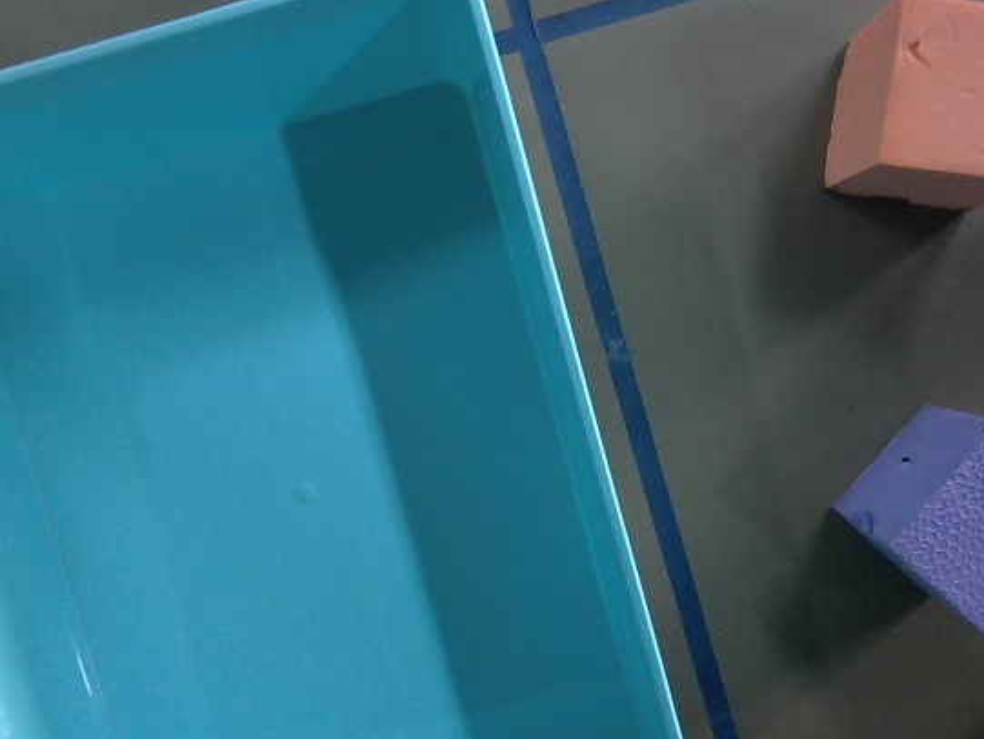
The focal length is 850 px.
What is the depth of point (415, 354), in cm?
35.8
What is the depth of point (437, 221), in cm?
35.5
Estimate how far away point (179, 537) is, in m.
0.362
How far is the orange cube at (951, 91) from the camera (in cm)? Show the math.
Real span ≈ 7.7 cm
Edge pixels: (934, 205), (966, 0)
Apparent span = √((966 - 934)² + (205 - 0)²) = 207 px
Depth = focal length · real span / apparent span = 850 · 7.7 / 207 = 31.6 cm
